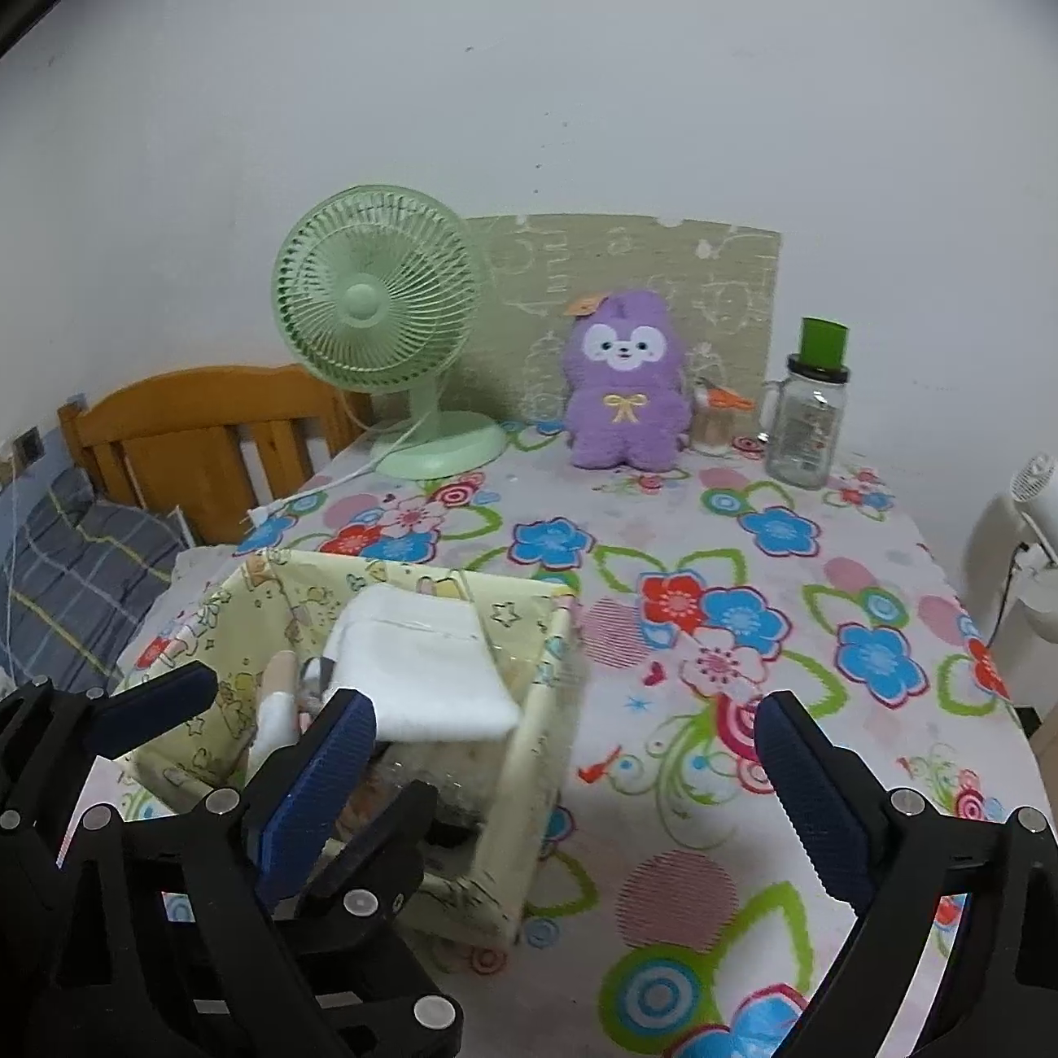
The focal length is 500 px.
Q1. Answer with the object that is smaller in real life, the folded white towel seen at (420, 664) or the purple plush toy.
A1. folded white towel

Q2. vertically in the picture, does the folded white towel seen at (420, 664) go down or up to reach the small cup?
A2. up

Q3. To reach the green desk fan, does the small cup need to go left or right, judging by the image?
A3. left

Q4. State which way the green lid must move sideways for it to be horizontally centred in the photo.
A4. left

